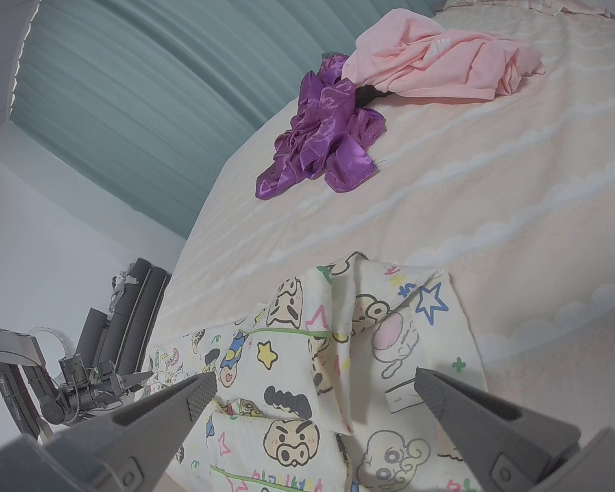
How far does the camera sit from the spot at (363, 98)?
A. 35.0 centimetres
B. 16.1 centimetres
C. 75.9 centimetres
A. 35.0 centimetres

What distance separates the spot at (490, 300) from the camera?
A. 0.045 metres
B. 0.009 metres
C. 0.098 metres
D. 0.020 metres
C. 0.098 metres

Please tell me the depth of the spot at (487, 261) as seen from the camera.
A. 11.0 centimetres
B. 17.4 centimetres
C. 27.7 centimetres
A. 11.0 centimetres

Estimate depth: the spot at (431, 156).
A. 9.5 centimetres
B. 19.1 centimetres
B. 19.1 centimetres

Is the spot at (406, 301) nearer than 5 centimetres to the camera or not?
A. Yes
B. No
B. No

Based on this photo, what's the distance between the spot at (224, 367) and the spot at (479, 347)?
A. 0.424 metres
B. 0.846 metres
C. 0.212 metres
C. 0.212 metres

